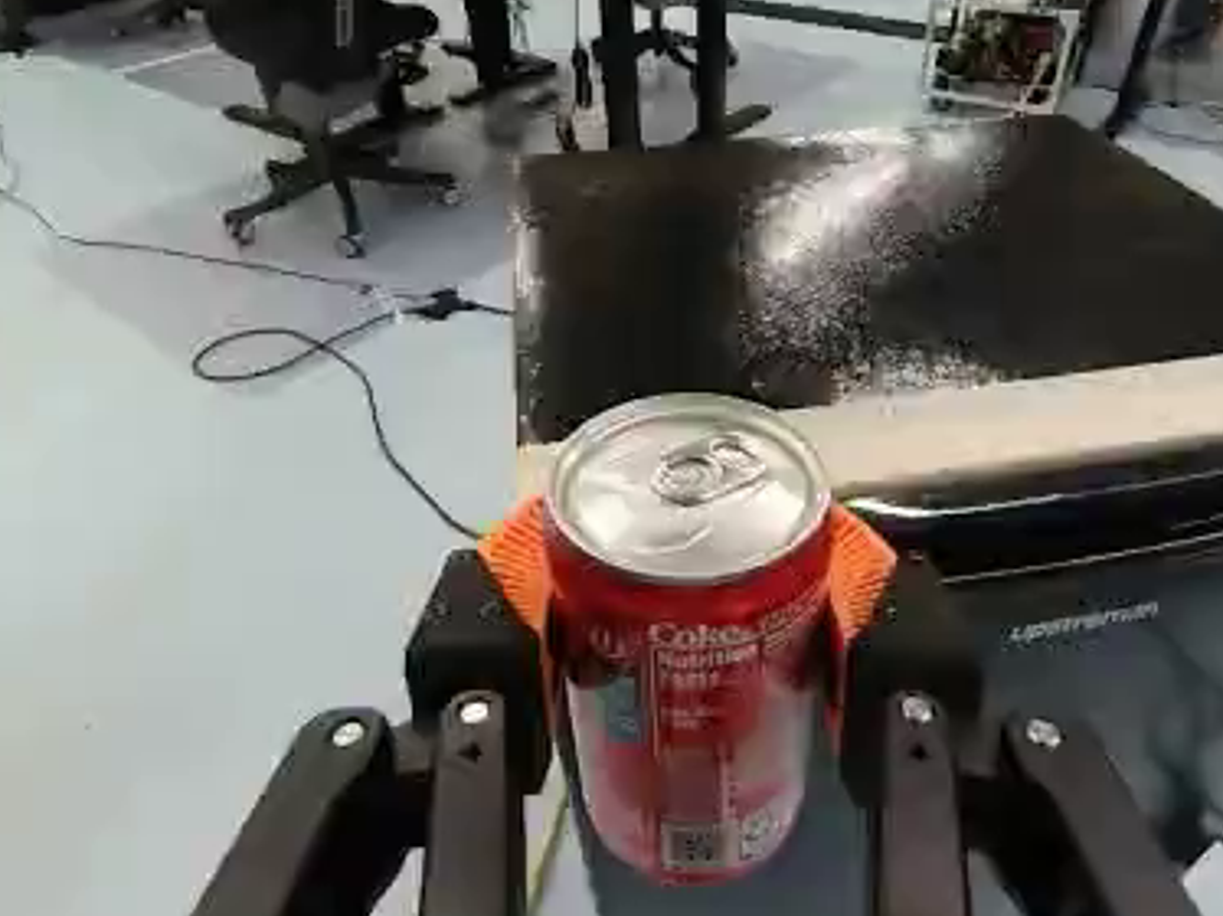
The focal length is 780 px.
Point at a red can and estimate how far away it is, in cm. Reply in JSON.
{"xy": [688, 708], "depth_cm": 15.3}
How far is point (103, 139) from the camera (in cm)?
281.1
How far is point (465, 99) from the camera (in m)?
3.098
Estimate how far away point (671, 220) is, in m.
0.508
